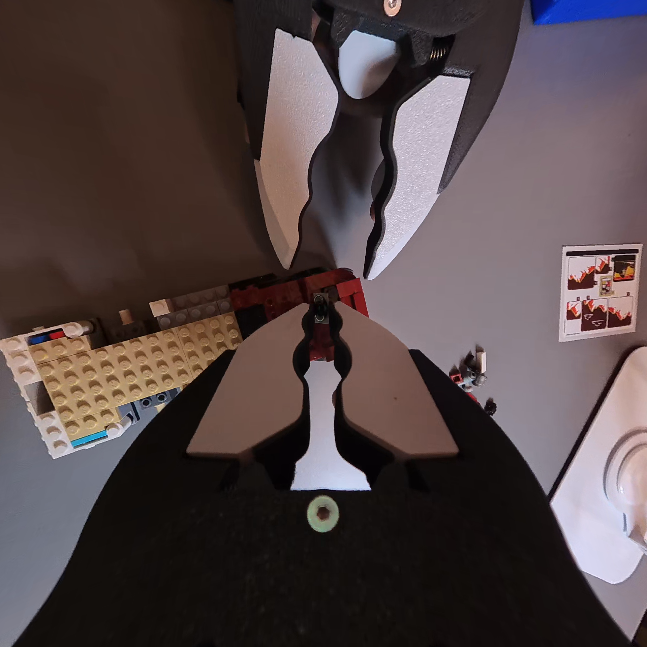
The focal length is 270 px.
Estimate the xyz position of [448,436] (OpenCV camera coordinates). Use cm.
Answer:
(3.1, 2.8, 6.7)

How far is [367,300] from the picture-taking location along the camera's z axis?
0.195 meters

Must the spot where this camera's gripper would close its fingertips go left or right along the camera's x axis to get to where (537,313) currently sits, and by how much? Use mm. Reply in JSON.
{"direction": "right", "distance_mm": 185}

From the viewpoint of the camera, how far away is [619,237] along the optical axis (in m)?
0.249

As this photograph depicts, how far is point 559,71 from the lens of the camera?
21.5 cm

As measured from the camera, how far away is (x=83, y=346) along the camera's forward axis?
5.39 inches

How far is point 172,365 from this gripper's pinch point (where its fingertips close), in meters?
0.088

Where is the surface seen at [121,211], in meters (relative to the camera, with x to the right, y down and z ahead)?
(-0.113, -0.063, 0.153)

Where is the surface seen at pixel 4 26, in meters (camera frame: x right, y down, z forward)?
(-0.156, -0.145, 0.133)

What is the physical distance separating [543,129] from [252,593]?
322mm

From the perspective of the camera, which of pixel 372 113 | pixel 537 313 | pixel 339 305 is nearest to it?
pixel 339 305

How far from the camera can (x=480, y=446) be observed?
0.065 metres

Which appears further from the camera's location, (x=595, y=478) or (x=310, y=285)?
(x=595, y=478)

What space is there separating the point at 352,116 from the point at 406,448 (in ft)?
0.662

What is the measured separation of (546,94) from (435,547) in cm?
31.7

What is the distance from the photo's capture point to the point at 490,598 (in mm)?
40

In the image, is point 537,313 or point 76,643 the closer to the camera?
point 76,643

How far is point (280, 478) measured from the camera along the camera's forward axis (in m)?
0.189

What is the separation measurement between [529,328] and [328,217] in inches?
7.73

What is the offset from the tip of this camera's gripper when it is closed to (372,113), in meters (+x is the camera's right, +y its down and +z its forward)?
(0.033, -0.130, 0.034)

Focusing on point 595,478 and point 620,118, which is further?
point 595,478

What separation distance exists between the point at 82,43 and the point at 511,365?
35.1 cm

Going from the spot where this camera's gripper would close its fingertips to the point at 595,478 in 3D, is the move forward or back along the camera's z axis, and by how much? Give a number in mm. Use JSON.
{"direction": "forward", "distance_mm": 123}

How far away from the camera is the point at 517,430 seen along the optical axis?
0.241m

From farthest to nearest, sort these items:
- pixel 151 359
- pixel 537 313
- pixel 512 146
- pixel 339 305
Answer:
pixel 537 313, pixel 512 146, pixel 151 359, pixel 339 305

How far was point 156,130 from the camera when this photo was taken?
15.3cm

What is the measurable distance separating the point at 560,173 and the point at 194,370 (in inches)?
12.44
